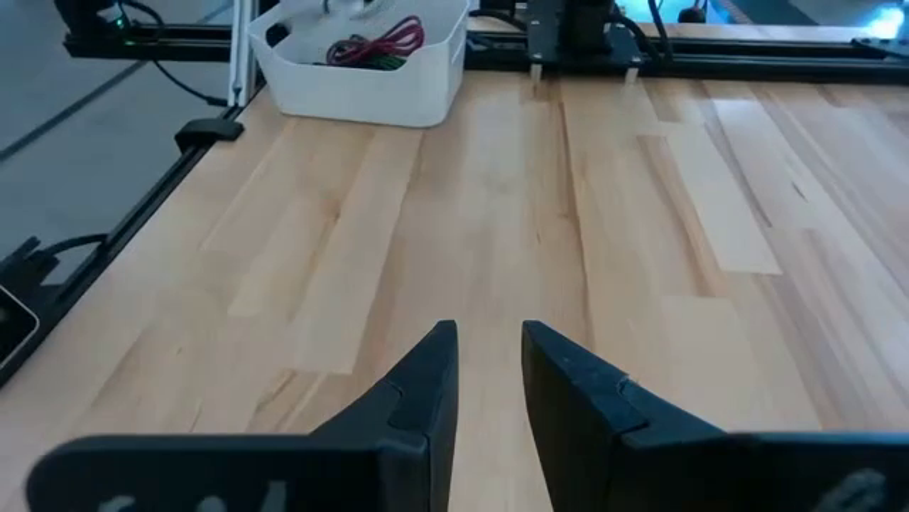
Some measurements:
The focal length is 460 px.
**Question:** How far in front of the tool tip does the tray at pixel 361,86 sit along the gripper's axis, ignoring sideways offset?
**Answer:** 35.5 cm

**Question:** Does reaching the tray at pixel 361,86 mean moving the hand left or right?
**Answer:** Left

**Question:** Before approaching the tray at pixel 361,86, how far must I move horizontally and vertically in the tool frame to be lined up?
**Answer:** Left by 9.4 cm / up by 5.7 cm

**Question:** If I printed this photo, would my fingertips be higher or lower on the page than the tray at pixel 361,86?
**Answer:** Lower

